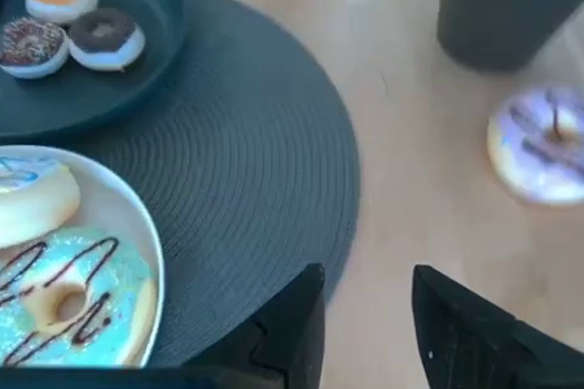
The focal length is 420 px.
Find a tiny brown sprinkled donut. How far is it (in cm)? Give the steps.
Position in the image: (33, 48)
Opposite edges: (25, 78), (40, 21)
Apparent span = √((40 − 25)² + (78 − 21)²) = 59 px
Real span ≈ 4.3 cm
Depth = focal length × real span / apparent span = 420 × 4.3 / 59 = 30.6 cm
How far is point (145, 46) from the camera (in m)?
0.313
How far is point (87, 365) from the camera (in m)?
0.189
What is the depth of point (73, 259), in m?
0.210
